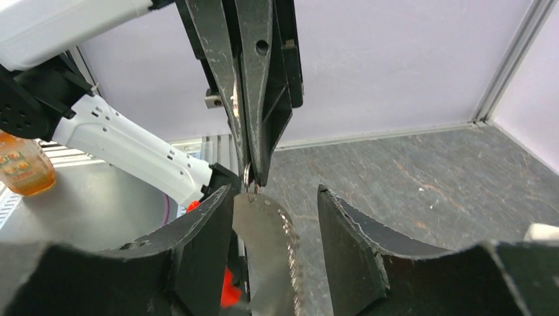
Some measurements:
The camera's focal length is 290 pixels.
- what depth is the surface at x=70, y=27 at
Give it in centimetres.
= 26.1
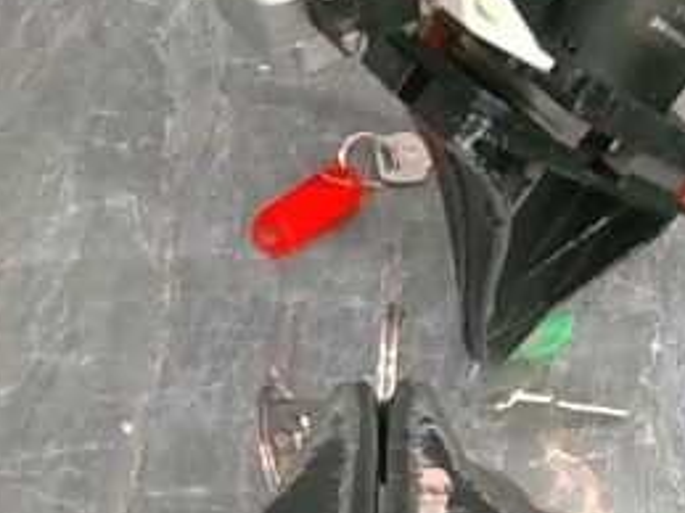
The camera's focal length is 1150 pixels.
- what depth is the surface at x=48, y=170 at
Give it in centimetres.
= 47.0
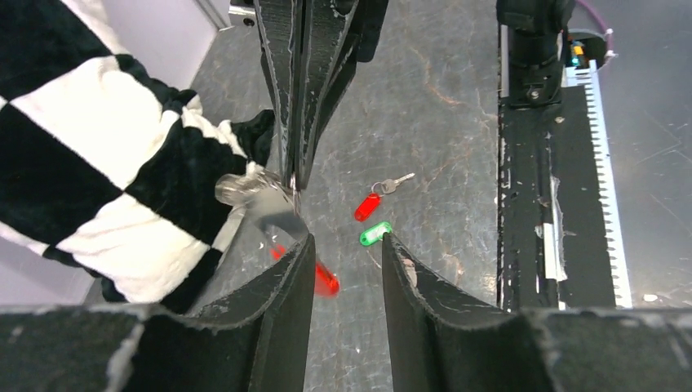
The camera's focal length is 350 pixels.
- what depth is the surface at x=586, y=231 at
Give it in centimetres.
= 41.1
